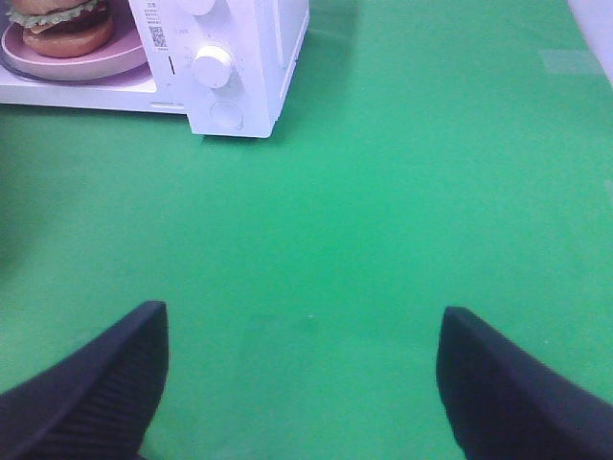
Current distance from fingertips to the round button near (226,114)? Tell me briefly. Answer: Distance is 0.420 metres.
How far is the white knob near (212,66) from where the fingertips are? Tell me briefly. Answer: My estimate: 0.382 metres.
